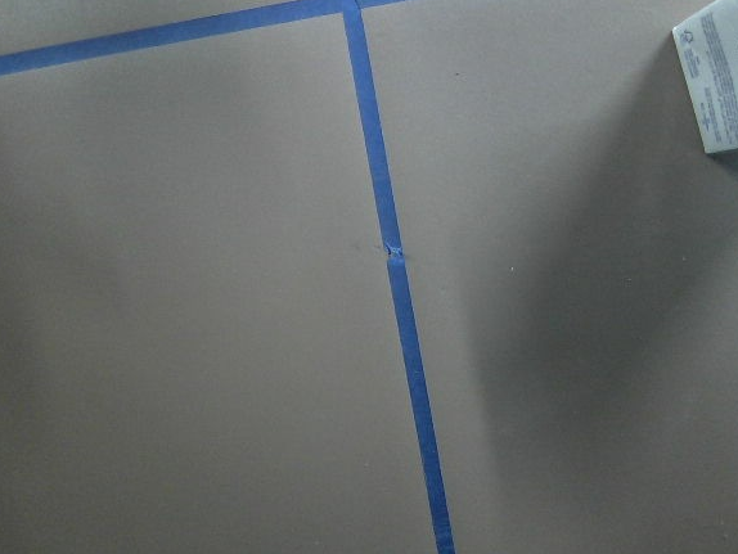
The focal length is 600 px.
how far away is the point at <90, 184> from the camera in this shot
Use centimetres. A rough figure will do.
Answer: 32 centimetres
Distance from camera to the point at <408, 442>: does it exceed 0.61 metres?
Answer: no
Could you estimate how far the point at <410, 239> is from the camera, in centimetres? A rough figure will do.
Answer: 33 centimetres
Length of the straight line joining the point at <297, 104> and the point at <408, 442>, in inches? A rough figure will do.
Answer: 8 inches
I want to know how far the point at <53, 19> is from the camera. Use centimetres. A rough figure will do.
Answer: 31 centimetres
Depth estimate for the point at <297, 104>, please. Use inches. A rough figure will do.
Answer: 13 inches
